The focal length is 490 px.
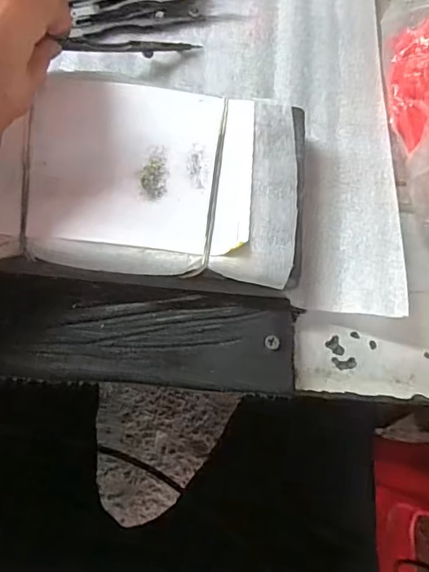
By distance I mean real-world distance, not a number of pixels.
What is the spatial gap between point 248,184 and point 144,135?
0.06m

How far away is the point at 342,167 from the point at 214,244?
0.10 metres

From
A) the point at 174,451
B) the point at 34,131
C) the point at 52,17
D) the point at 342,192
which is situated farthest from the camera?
the point at 174,451

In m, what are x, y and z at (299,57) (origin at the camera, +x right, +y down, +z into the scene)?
(0.056, -0.151, 0.316)

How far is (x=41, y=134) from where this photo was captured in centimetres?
24.9

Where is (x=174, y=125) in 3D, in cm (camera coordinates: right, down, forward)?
(-2.2, -8.8, 25.9)

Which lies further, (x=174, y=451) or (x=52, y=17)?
(x=174, y=451)

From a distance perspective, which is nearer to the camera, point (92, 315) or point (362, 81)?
point (92, 315)

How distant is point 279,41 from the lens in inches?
12.46

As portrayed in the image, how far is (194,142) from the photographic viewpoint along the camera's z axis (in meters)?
0.26

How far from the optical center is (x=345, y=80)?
31.4 cm

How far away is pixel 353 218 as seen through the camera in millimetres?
284

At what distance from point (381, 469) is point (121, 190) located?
2.034 ft

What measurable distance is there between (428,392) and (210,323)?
0.392 ft

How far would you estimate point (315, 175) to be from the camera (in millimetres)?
292

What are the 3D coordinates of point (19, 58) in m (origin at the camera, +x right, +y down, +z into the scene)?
(-0.087, -0.101, 0.203)

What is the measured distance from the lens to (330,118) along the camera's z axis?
0.31 m

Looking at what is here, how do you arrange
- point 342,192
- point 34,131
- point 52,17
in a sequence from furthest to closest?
point 342,192
point 34,131
point 52,17

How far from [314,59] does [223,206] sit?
142mm

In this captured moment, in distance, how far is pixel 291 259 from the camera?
25.0cm

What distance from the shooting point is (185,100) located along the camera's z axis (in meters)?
0.26

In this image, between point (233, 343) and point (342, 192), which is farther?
point (342, 192)
